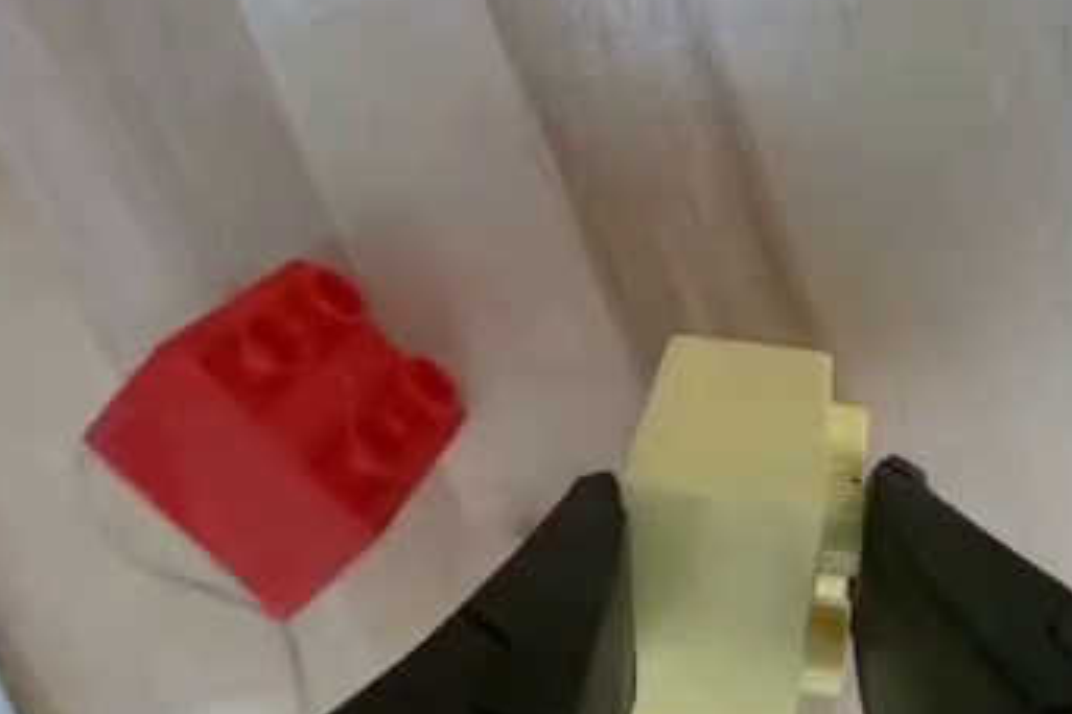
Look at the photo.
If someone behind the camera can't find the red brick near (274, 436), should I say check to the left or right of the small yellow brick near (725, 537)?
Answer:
left
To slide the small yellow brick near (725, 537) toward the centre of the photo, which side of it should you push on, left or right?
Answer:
right
